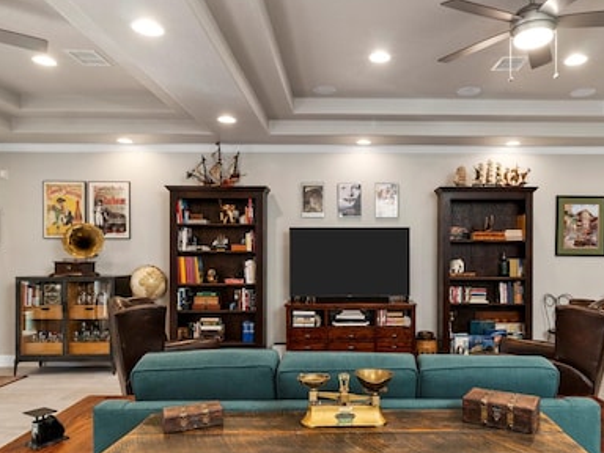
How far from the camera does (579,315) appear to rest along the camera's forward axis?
126 inches

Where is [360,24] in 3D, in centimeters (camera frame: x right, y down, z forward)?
(41, -136, 349)

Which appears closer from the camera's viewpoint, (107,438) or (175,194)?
(107,438)

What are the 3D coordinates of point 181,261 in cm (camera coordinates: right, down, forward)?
(-130, 40, 564)

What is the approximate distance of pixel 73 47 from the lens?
13.2ft

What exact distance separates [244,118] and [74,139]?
222 cm

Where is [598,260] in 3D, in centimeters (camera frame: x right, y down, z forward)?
(353, 40, 568)

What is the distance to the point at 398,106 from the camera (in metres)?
5.07

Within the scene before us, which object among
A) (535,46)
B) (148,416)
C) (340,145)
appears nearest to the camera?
(148,416)

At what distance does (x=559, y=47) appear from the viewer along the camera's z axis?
3.72 m

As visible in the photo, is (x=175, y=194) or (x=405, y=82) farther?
(x=175, y=194)

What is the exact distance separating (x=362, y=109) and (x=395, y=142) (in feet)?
2.58

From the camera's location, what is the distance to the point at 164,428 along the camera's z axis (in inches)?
61.7

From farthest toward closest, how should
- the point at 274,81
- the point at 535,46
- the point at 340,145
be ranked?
the point at 340,145 > the point at 274,81 > the point at 535,46

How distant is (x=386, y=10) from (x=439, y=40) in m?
0.62

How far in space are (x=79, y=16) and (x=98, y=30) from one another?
17 cm

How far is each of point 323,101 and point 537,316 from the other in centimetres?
348

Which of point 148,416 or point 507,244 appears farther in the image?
point 507,244

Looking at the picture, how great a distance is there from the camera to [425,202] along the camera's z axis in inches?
229

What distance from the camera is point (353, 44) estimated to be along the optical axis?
3.80 meters

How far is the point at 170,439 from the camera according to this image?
1.51 m

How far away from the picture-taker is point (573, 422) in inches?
67.4

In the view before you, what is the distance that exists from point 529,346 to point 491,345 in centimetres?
183
